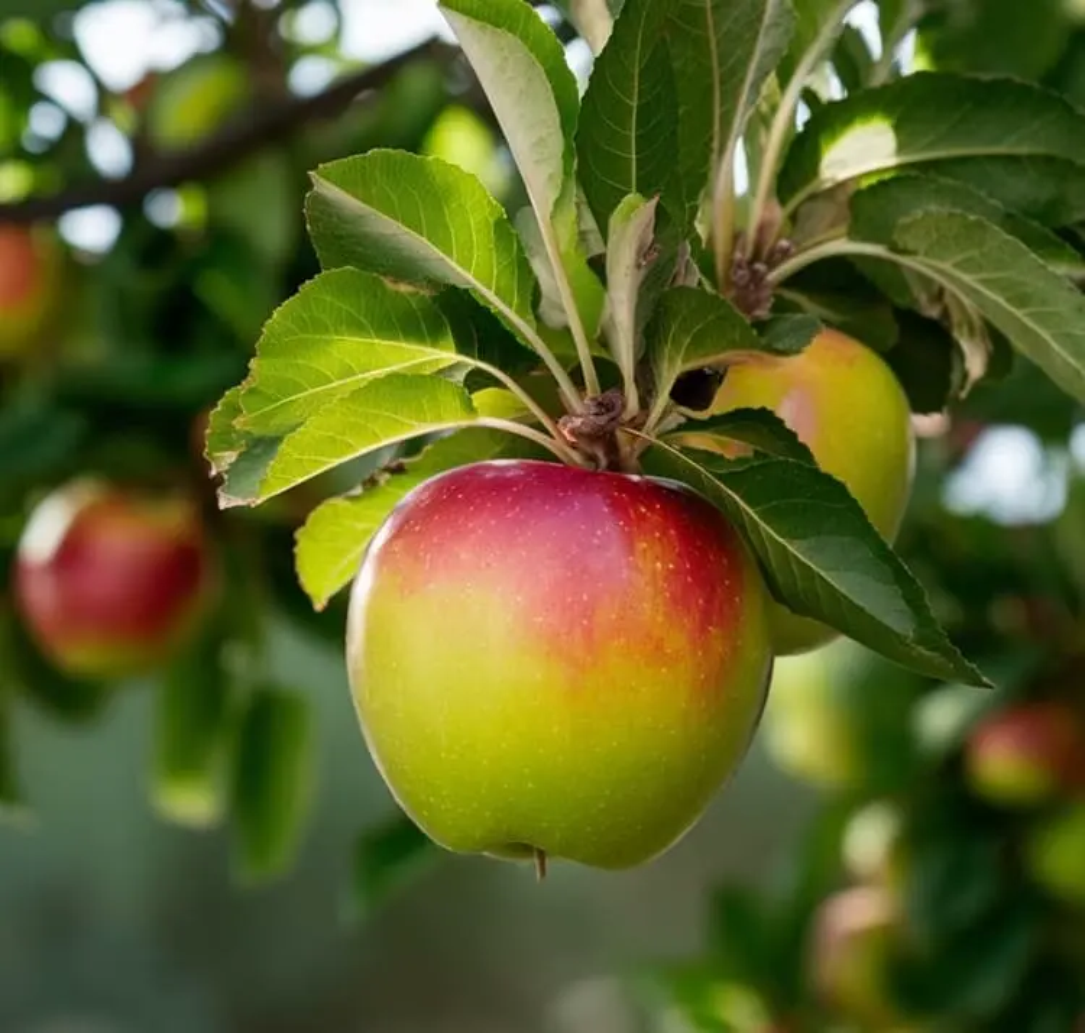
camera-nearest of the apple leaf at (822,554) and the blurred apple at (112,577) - The apple leaf
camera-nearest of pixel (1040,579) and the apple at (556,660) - The apple at (556,660)
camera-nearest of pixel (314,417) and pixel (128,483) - Pixel (314,417)
